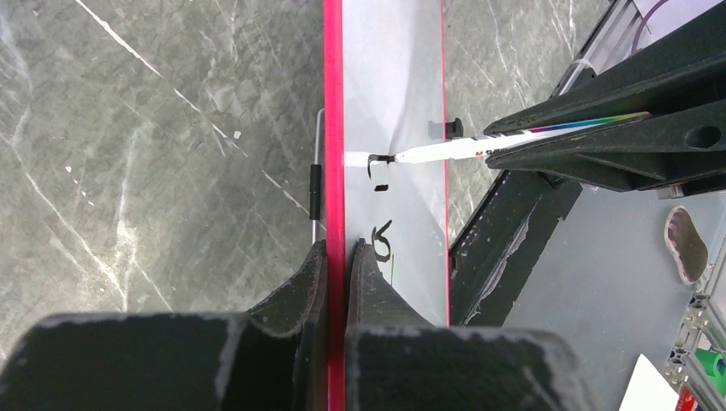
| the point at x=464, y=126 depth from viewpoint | 45.1 cm. |
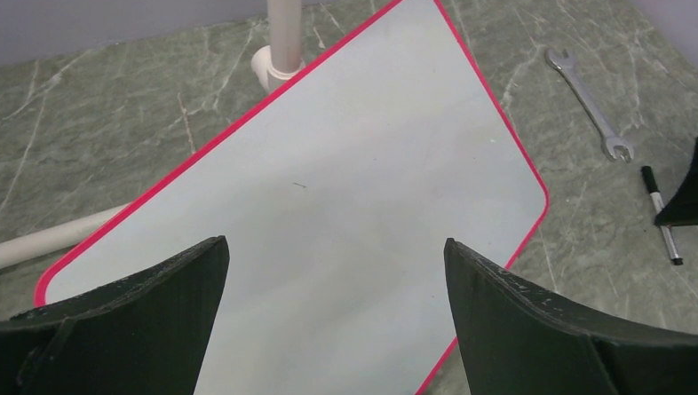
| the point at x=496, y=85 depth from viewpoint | 59.0 cm. |
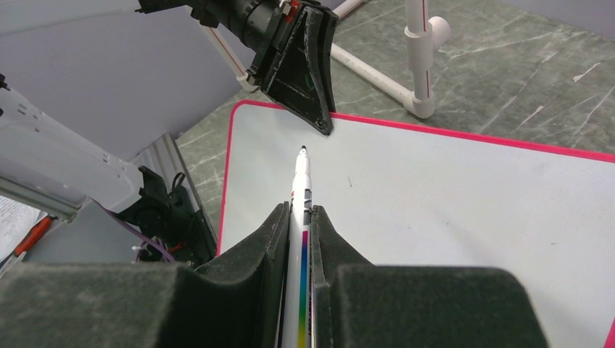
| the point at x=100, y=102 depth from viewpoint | 65.2 cm. |
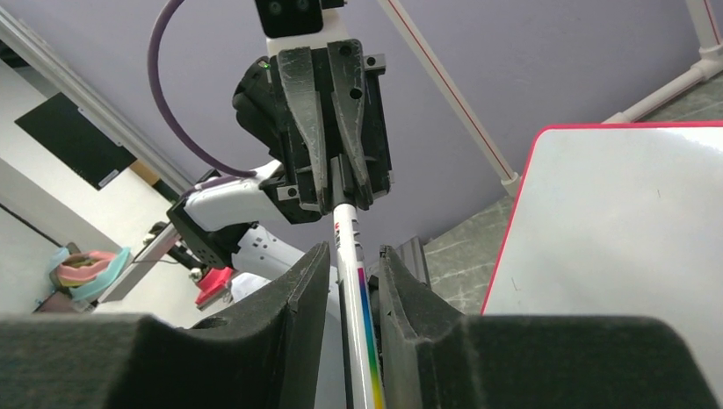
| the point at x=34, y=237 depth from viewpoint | 279.0 cm. |
